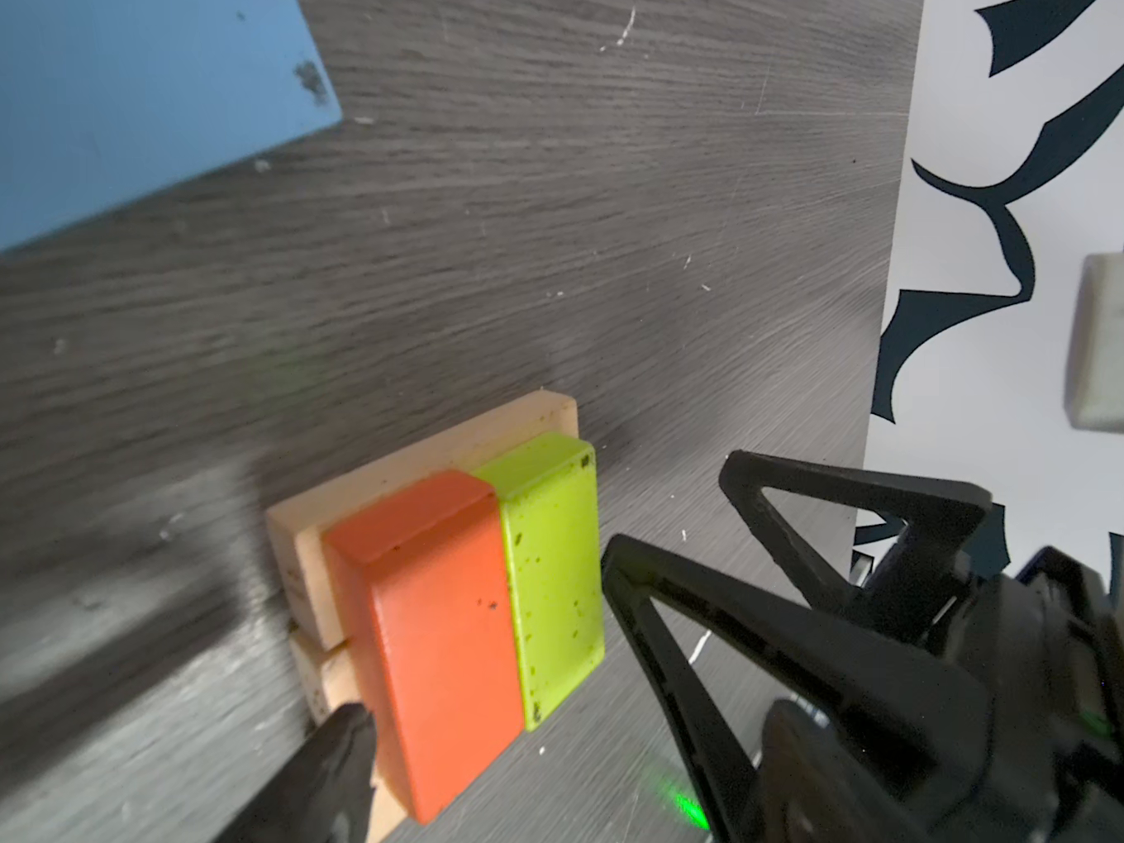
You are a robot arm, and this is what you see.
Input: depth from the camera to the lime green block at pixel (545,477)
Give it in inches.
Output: From where the picture was taken, the lime green block at pixel (545,477) is about 4.6 in away.
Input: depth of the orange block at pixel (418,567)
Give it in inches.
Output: From where the picture was taken, the orange block at pixel (418,567) is about 3.8 in away.
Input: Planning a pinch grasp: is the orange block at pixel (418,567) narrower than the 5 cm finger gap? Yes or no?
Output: yes
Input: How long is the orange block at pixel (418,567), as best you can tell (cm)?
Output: Based on the photo, the length of the orange block at pixel (418,567) is estimated at 6.0 cm.
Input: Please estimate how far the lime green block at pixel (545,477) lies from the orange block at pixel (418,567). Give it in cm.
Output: The lime green block at pixel (545,477) and the orange block at pixel (418,567) are 3.2 cm apart.
